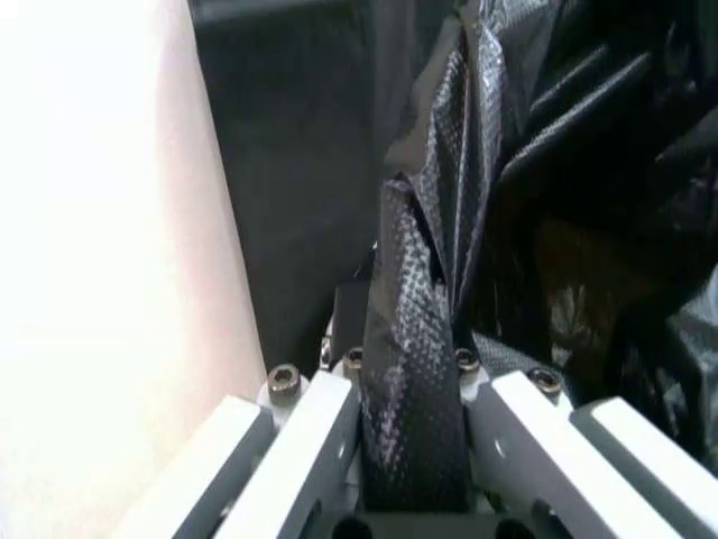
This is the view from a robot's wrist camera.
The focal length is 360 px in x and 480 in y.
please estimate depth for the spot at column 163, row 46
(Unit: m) 0.23 m or so.
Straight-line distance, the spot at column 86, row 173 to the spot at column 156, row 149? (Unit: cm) approx 4 cm
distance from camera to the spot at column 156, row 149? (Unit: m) It's 0.24 m away.
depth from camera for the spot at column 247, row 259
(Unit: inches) It's roughly 11 in from the lens.
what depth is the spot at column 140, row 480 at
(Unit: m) The spot at column 140, row 480 sits about 0.28 m away.
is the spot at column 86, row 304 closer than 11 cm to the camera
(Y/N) N
